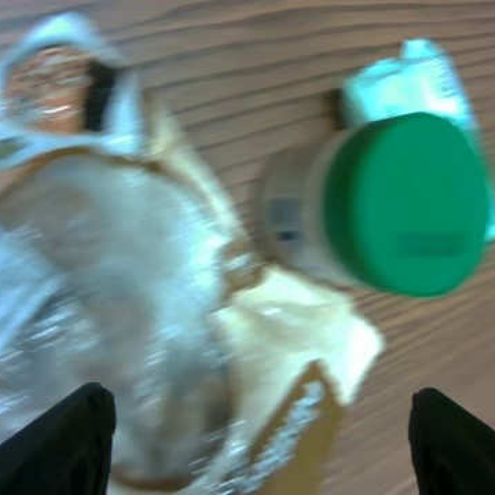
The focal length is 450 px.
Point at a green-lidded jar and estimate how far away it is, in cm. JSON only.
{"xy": [378, 200], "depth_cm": 14.6}
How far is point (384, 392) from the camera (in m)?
0.255
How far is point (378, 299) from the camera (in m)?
0.250
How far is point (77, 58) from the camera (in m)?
0.179
